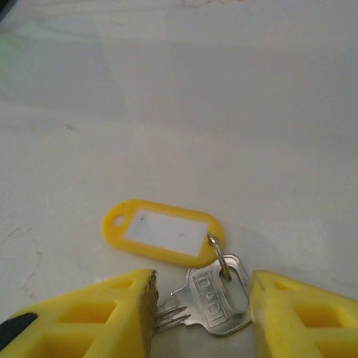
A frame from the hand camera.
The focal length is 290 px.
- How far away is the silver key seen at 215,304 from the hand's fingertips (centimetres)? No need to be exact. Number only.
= 1
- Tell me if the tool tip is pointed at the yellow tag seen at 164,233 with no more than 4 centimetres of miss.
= Yes.
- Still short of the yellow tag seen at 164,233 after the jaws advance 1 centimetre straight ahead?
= Yes.
